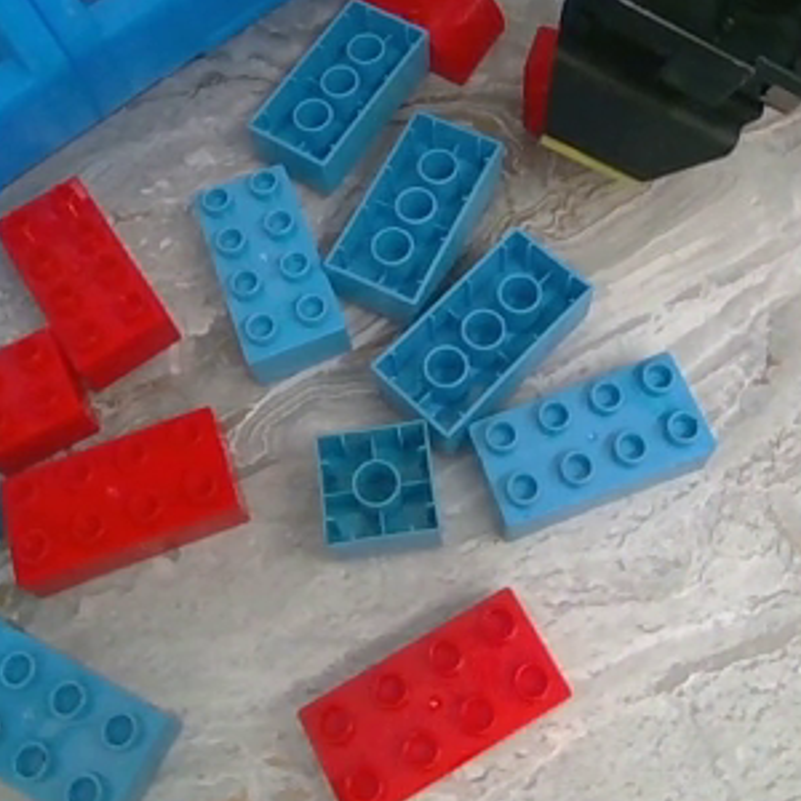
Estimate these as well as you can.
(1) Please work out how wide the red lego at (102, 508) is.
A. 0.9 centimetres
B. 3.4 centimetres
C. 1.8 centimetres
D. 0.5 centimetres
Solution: B
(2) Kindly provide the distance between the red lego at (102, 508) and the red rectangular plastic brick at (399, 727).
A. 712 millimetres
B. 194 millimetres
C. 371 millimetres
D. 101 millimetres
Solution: D
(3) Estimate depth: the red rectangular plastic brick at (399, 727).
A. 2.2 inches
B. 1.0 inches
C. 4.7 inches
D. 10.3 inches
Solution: D
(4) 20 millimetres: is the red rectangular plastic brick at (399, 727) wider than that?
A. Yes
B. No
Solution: A
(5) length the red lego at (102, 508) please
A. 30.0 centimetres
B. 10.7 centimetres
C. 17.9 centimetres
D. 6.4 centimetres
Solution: D
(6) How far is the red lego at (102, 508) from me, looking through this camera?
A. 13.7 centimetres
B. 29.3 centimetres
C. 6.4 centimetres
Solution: B
